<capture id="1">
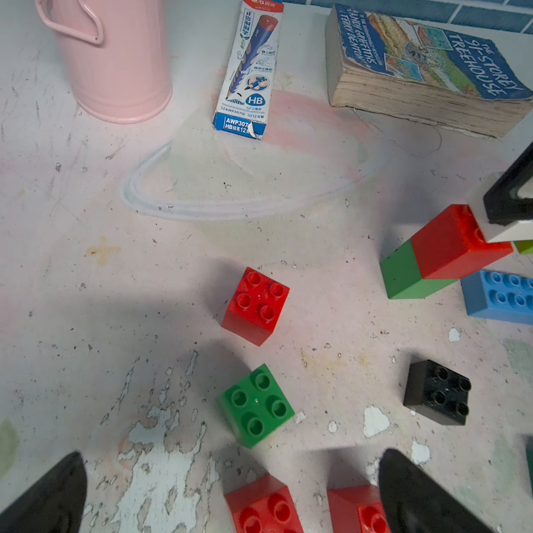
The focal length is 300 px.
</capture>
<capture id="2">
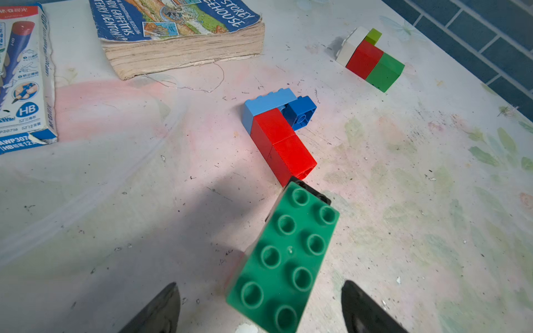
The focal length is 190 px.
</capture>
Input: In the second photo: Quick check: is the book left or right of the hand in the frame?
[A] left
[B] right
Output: [A] left
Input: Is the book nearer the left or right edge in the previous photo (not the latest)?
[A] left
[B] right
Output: [B] right
